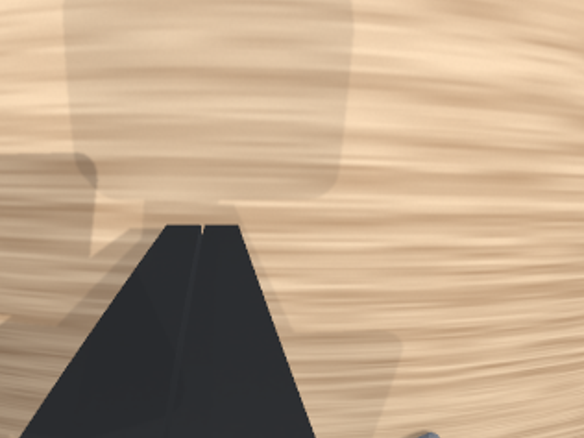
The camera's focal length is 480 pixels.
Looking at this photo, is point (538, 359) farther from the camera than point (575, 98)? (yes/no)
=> yes
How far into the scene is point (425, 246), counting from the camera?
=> about 129 mm
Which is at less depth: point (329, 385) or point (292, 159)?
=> point (292, 159)
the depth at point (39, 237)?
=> about 118 mm
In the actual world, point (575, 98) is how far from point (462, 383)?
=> about 112 mm
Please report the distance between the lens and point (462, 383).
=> about 170 mm
